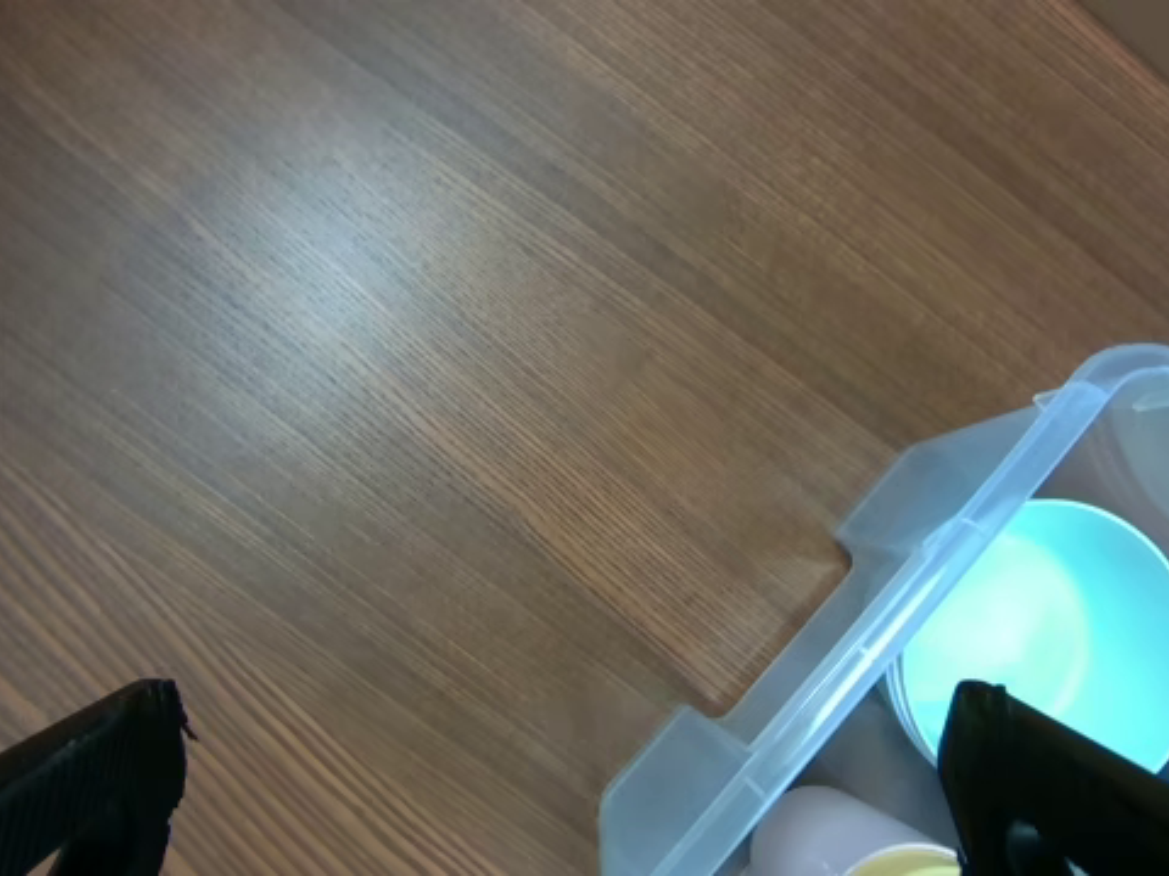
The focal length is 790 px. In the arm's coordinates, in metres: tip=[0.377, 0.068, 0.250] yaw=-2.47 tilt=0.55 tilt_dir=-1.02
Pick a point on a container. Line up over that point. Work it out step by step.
Container: pixel (1138, 441)
Where the gripper would land: (522, 567)
Error right in the picture ≈ 0.212 m
Error up in the picture ≈ 0.051 m
Picture right, in the arm's axes = (cos(yaw), sin(yaw)) = (cos(-2.47), sin(-2.47)) = (-0.783, -0.622)
Picture up, in the arm's axes = (-sin(yaw), cos(yaw)) = (0.622, -0.783)
Move = error right × picture right + error up × picture up = 0.212 × (-0.783, -0.622) + 0.051 × (0.622, -0.783) = (-0.134, -0.172) m
New position = tip + move = (0.377, 0.068) + (-0.134, -0.172) = (0.243, -0.104) m
Length of the move = √((-0.134)² + (-0.172)²) = 0.218 m
Already lined up (within 0.02 m)? 0.218 ≥ 0.02, so no
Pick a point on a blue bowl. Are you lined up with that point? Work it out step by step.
Blue bowl: pixel (1063, 621)
Where the gripper would land: (522, 567)
Error right in the picture ≈ 0.236 m
Error up in the picture ≈ -0.021 m
Picture right, in the arm's axes = (cos(yaw), sin(yaw)) = (cos(-2.47), sin(-2.47)) = (-0.783, -0.622)
Picture up, in the arm's axes = (-sin(yaw), cos(yaw)) = (0.622, -0.783)
Move = error right × picture right + error up × picture up = 0.236 × (-0.783, -0.622) + (-0.021) × (0.622, -0.783) = (-0.198, -0.130) m
New position = tip + move = (0.377, 0.068) + (-0.198, -0.130) = (0.179, -0.062) m
Length of the move = √((-0.198)² + (-0.130)²) = 0.237 m
Lined up (within 0.02 m)? 0.237 ≥ 0.02, so no
